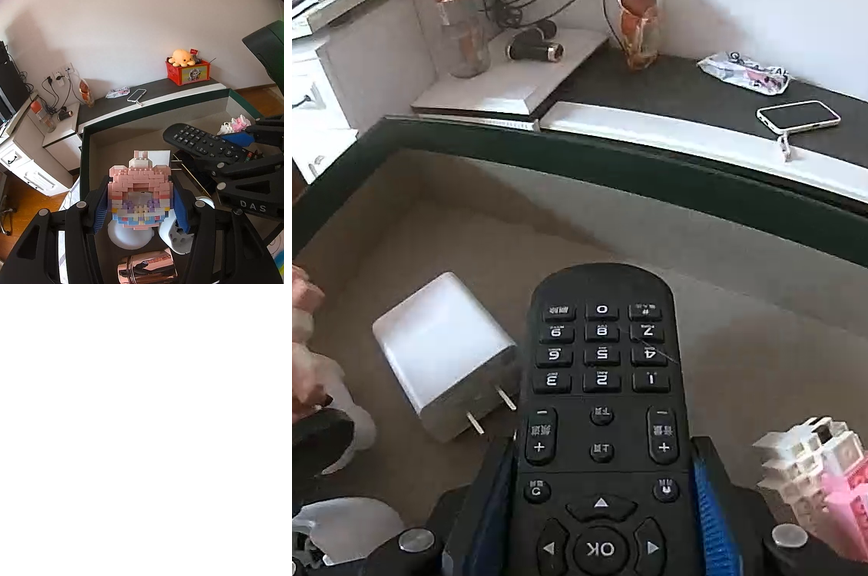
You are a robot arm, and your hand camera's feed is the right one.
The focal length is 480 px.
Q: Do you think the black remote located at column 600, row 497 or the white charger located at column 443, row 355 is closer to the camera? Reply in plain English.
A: When the black remote located at column 600, row 497 and the white charger located at column 443, row 355 are compared by distance to the camera, the closer is the black remote.
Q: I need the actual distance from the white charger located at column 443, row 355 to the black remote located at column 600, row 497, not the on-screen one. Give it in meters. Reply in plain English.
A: The Euclidean distance from the white charger located at column 443, row 355 to the black remote located at column 600, row 497 measures 0.075 meters.
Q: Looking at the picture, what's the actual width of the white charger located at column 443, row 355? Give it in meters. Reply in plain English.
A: To fit around the white charger located at column 443, row 355, the fingers should spread 0.038 meters.
